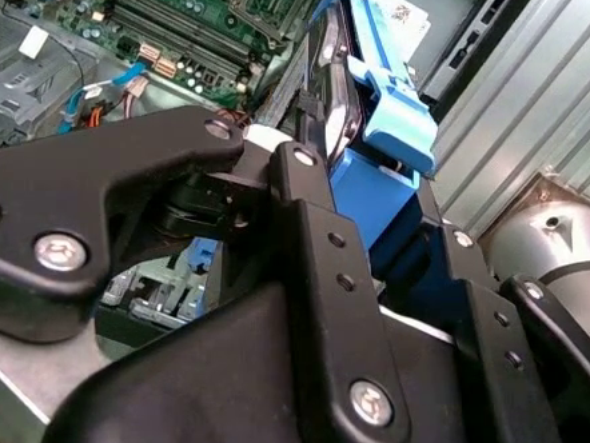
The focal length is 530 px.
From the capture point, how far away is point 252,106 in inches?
19.90

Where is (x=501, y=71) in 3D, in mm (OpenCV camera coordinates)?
(204, -149, 508)

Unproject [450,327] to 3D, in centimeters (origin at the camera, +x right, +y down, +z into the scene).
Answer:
(2.9, 2.0, 10.0)

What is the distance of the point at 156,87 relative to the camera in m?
0.525

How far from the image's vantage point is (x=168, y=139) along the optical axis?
0.096m

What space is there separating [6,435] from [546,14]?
1.764ft

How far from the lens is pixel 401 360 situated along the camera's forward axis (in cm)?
8.5

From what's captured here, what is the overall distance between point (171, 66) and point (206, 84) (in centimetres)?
3.7

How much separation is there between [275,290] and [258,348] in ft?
0.043

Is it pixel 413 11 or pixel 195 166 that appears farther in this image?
pixel 413 11

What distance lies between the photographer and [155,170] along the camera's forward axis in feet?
0.291

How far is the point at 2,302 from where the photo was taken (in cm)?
6.2

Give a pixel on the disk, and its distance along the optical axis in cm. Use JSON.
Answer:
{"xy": [341, 106], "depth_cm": 13.8}

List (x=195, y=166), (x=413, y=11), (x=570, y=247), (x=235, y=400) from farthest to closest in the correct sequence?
(x=570, y=247), (x=413, y=11), (x=195, y=166), (x=235, y=400)

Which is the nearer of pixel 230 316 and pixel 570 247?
pixel 230 316

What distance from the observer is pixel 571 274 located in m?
0.516

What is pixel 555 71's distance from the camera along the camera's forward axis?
0.505m

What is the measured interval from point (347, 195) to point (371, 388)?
0.220 ft
